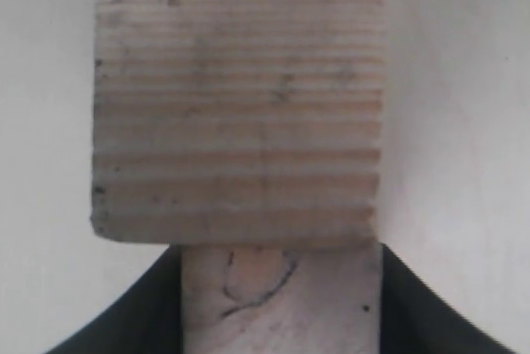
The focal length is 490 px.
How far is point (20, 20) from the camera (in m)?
0.133
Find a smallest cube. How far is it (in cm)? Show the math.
Pixel: (278, 321)
Endpoints: (182, 322), (379, 322)
Span in the image = 379 - 182 = 197 px
True span ≈ 3.8 cm
Distance = focal length * true span / span in the image = 490 * 3.8 / 197 = 9.5 cm
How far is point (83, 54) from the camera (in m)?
0.133
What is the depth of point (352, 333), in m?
0.096
